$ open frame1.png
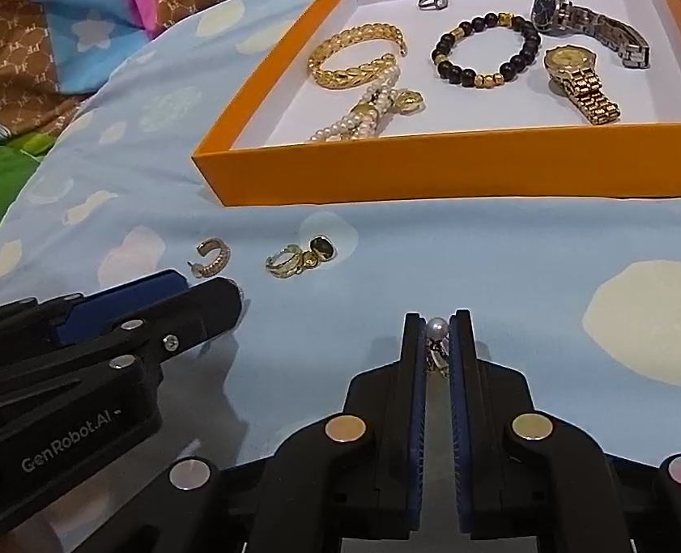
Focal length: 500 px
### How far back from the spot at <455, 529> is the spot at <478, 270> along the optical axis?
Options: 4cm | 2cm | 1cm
4cm

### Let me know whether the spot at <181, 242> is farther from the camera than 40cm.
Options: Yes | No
No

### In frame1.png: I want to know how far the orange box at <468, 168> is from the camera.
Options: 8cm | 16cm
16cm

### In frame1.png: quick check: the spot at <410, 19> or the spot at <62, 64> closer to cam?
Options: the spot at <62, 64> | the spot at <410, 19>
the spot at <410, 19>

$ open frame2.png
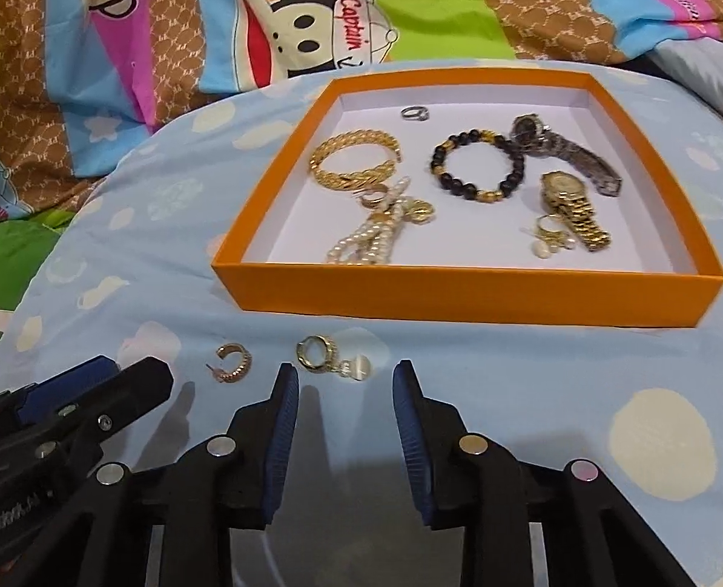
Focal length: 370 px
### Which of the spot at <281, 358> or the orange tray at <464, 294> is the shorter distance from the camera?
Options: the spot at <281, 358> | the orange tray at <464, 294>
the orange tray at <464, 294>

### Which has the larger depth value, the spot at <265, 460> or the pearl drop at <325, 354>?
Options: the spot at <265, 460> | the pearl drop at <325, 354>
the pearl drop at <325, 354>

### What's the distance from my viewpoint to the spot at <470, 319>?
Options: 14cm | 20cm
14cm

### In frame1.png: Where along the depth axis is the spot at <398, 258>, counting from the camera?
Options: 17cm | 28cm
17cm

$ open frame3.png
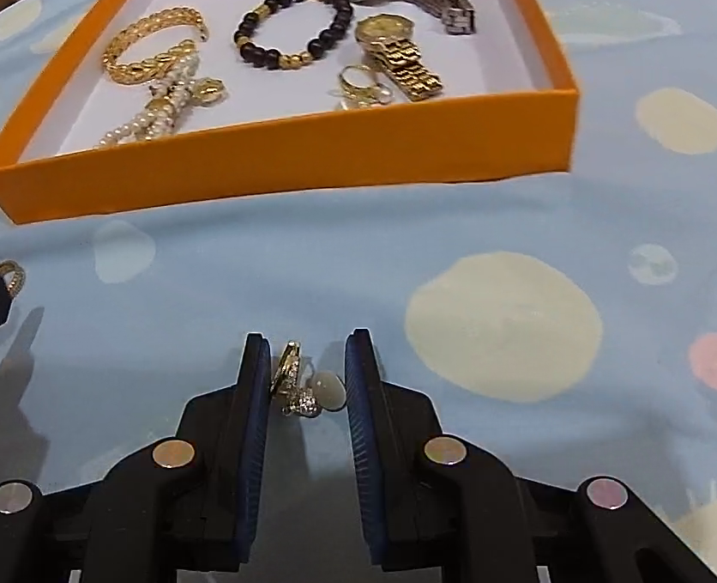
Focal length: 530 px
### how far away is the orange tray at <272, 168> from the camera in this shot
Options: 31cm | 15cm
15cm

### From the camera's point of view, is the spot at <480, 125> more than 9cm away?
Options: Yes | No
Yes

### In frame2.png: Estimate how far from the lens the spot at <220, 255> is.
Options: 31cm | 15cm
15cm

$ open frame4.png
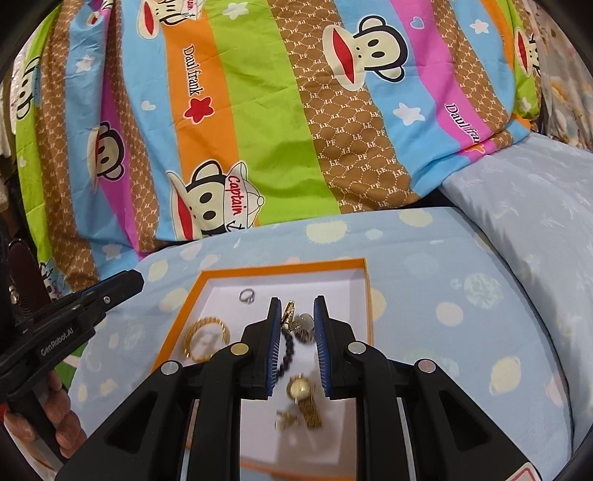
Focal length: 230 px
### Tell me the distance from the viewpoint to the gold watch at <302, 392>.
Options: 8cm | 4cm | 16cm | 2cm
16cm

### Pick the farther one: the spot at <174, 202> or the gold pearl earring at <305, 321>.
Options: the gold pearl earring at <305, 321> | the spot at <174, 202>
the spot at <174, 202>

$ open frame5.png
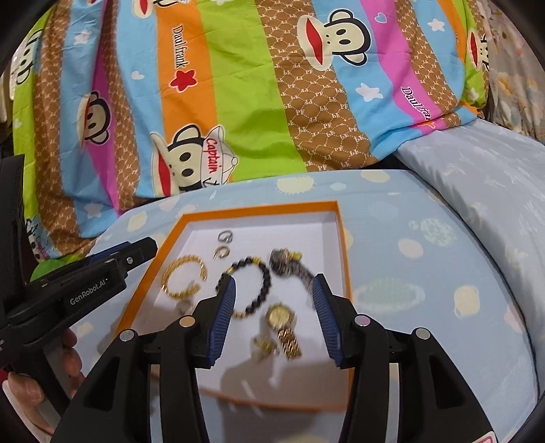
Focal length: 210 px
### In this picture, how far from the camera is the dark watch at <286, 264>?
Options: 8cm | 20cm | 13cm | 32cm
20cm

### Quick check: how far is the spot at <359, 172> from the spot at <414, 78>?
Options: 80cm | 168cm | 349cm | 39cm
39cm

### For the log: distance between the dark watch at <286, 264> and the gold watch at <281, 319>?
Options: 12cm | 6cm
6cm

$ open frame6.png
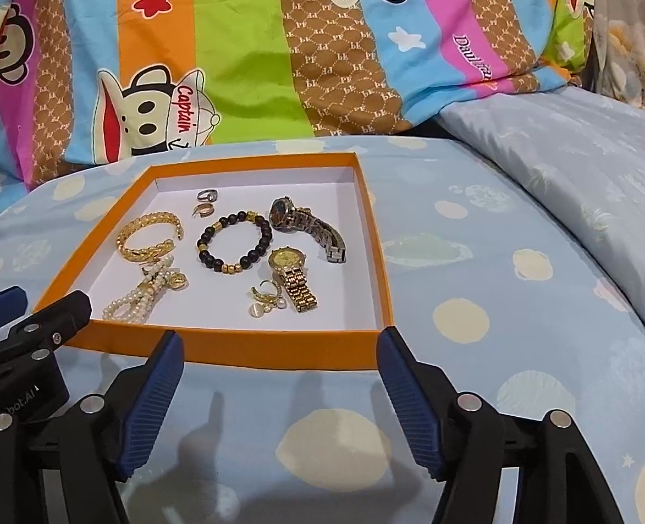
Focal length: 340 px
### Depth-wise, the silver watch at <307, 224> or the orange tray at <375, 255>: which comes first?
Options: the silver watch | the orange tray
the orange tray

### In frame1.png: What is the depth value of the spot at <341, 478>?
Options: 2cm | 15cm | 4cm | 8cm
8cm

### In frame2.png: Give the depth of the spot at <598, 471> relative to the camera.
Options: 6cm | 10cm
6cm

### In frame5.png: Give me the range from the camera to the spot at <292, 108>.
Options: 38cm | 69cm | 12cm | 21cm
38cm

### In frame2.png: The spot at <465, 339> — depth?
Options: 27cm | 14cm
14cm

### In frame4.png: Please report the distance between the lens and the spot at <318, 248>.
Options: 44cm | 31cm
31cm

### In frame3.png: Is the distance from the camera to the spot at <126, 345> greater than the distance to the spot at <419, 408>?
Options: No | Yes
Yes

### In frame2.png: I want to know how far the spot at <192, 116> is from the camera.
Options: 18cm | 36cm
36cm

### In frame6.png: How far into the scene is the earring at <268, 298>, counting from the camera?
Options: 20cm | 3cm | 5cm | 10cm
20cm

